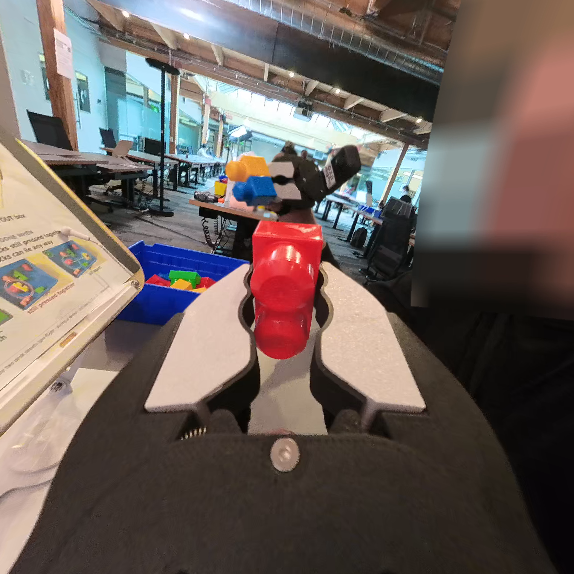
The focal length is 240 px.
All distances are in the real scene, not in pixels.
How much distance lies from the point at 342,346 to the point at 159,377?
0.055 meters

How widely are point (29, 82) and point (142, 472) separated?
7886 mm

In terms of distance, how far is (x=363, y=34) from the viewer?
2.835m

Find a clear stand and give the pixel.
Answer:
(46,264)

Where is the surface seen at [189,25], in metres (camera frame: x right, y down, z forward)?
(-1.274, -3.422, 3.152)

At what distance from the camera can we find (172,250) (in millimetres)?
628

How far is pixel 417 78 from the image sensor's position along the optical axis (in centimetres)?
342.8

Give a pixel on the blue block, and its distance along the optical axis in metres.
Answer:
(254,189), 0.342 metres

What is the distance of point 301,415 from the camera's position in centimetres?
39.7

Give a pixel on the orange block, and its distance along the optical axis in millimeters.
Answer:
[248,166], 341 millimeters

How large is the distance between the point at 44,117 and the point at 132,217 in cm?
127.6

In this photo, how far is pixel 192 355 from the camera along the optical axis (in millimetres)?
75

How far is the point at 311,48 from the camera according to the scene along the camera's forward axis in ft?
10.801

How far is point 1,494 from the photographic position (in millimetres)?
233

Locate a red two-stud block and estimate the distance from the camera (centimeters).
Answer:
[287,279], 9.2 centimeters

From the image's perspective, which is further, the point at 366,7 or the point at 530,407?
the point at 366,7

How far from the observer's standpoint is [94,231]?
1.023 feet

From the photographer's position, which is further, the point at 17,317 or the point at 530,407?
the point at 530,407

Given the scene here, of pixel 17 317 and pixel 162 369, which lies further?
pixel 17 317

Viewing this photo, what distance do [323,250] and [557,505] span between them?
0.444 meters

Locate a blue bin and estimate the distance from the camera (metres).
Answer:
(174, 257), 0.634 metres

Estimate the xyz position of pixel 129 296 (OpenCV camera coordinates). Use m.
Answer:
(-0.183, 0.011, 0.280)
